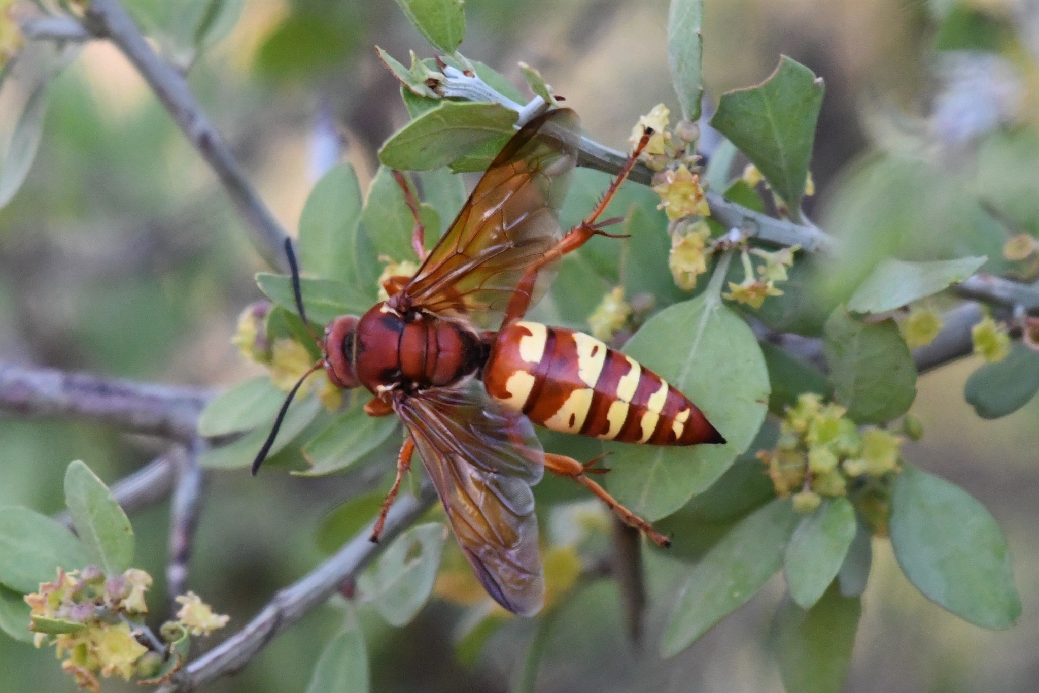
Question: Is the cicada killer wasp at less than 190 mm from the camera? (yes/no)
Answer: Yes

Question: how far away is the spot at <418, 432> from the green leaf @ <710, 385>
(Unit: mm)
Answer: Approx. 28 mm

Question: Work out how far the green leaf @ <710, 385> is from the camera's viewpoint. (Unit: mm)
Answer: Approx. 115 mm

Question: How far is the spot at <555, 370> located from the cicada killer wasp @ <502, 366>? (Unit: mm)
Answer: Approx. 6 mm

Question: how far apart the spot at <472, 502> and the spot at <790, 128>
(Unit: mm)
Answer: Approx. 42 mm

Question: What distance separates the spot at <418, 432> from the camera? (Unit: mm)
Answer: Approx. 130 mm

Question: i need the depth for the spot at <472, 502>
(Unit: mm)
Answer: Approx. 127 mm

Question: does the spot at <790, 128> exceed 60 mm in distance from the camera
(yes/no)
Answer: Yes

